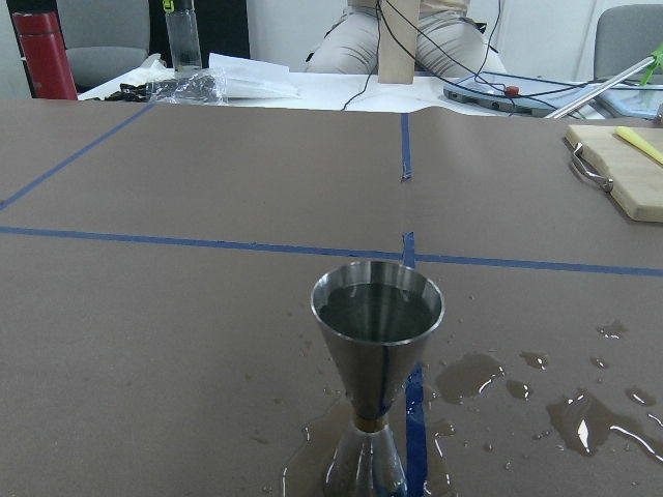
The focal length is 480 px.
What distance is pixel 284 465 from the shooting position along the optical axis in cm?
24.3

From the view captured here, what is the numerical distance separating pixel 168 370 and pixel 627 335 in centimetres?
30.1

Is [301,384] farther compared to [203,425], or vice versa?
[301,384]

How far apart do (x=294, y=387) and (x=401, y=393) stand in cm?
6.3

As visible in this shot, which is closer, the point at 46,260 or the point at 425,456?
the point at 425,456

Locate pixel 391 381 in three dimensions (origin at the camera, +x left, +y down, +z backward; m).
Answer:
(-0.021, 0.046, -0.170)

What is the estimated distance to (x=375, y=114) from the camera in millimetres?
732

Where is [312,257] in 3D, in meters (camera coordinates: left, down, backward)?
(0.017, 0.005, -0.403)

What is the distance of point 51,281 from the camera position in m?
0.38

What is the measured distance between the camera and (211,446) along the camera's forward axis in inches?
9.93

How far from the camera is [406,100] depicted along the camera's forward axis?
1.16 meters

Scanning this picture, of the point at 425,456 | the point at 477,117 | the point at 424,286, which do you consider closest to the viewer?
the point at 424,286

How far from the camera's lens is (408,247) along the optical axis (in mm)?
416

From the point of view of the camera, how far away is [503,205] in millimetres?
483

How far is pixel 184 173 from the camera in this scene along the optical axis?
547 millimetres

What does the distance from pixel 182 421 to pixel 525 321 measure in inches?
9.16

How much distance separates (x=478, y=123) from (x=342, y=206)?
0.33 metres

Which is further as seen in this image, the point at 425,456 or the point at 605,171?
the point at 605,171

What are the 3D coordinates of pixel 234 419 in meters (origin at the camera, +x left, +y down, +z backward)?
(0.054, 0.093, -0.266)

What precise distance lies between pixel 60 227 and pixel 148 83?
71.7cm

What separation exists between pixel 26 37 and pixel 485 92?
89.9 cm

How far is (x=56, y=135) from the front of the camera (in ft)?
2.15

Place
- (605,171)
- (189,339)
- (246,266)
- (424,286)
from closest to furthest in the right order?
1. (424,286)
2. (189,339)
3. (246,266)
4. (605,171)
